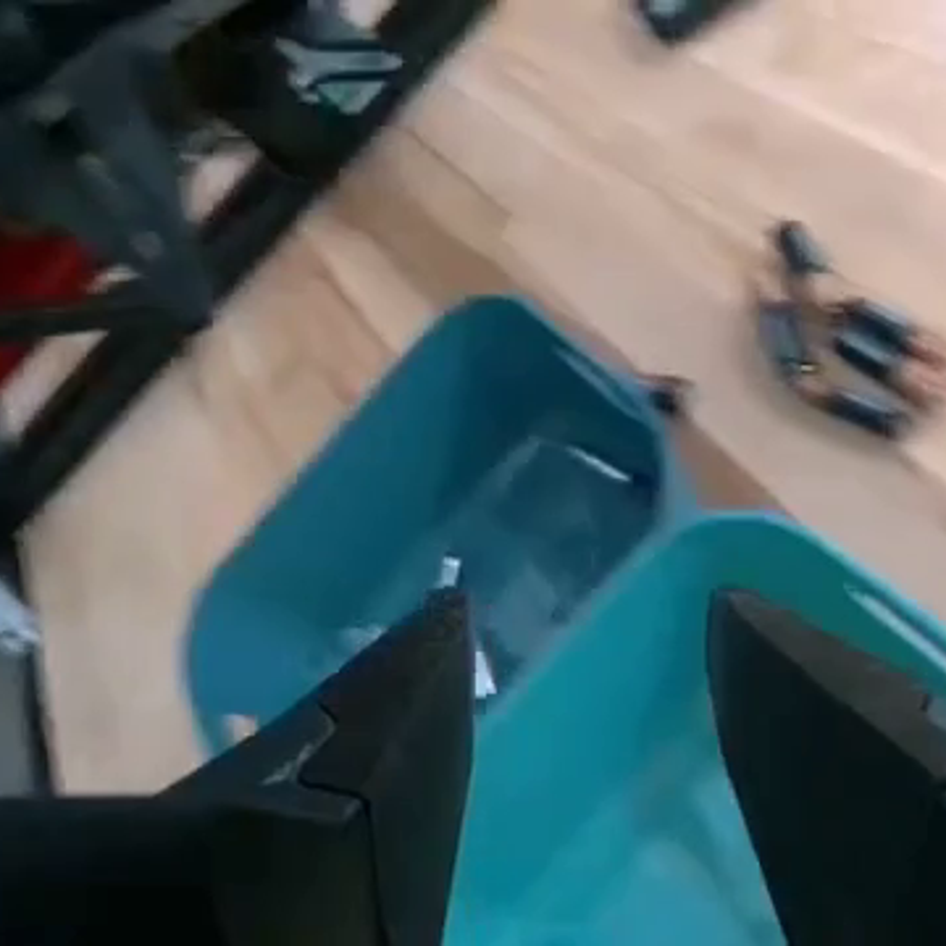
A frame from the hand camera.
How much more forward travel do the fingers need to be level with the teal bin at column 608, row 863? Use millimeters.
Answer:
137
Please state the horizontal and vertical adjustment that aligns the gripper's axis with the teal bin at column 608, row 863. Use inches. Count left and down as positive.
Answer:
-0.8, 7.0
